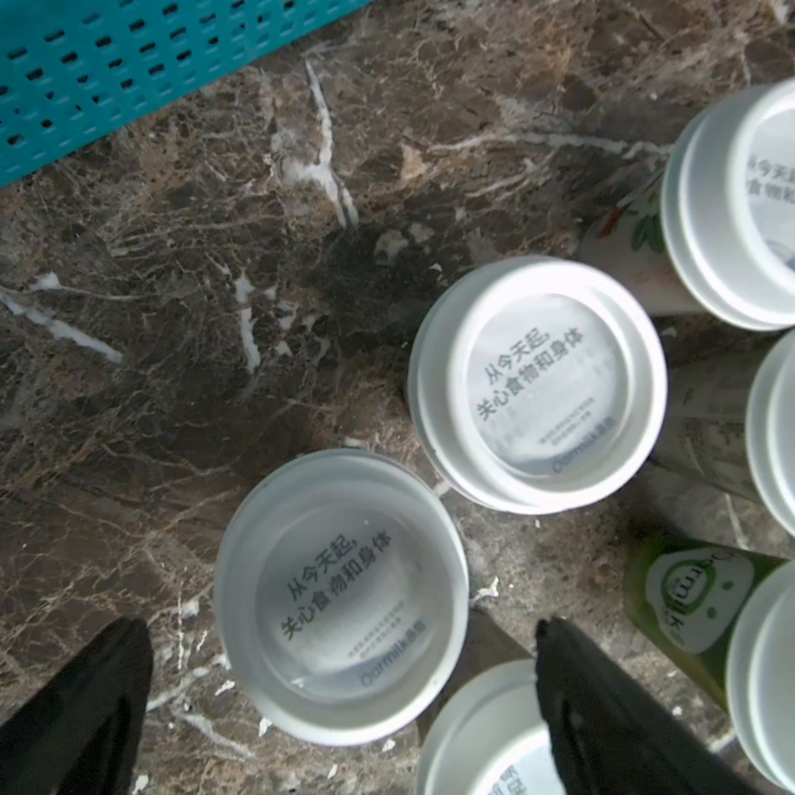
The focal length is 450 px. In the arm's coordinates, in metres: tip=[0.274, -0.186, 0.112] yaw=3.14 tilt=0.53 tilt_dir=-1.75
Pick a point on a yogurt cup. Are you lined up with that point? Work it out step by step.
Yogurt cup: pixel (342, 570)
Spot straight below the gripper: (334, 597)
Offset right in the picture ≈ 0.002 m
Offset up in the picture ≈ 0.007 m
Picture right, in the arm's axes = (cos(yaw), sin(yaw)) = (cos(3.14), sin(3.14)) = (-1.000, 0.002)
Picture up, in the arm's axes = (-sin(yaw), cos(yaw)) = (-0.002, -1.000)
Move = offset right × picture right + offset up × picture up = 0.002 × (-1.000, 0.002) + 0.007 × (-0.002, -1.000) = (-0.002, -0.007) m
New position = tip + move = (0.274, -0.186) + (-0.002, -0.007) = (0.272, -0.193) m
Length of the move = √((-0.002)² + (-0.007)²) = 0.007 m
Lined up (within 0.02 m)? 0.007 < 0.02, so yes
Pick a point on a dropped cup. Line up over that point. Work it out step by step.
Dropped cup: pixel (774, 224)
Spot straight below the gripper: (334, 597)
Offset right in the picture ≈ 0.141 m
Offset up in the picture ≈ 0.100 m
Picture right, in the arm's axes = (cos(yaw), sin(yaw)) = (cos(3.14), sin(3.14)) = (-1.000, 0.002)
Picture up, in the arm's axes = (-sin(yaw), cos(yaw)) = (-0.002, -1.000)
Move = offset right × picture right + offset up × picture up = 0.141 × (-1.000, 0.002) + 0.100 × (-0.002, -1.000) = (-0.141, -0.100) m
New position = tip + move = (0.274, -0.186) + (-0.141, -0.100) = (0.133, -0.286) m
Length of the move = √((-0.141)² + (-0.100)²) = 0.173 m
Lined up already (within 0.02 m)? 0.173 ≥ 0.02, so no
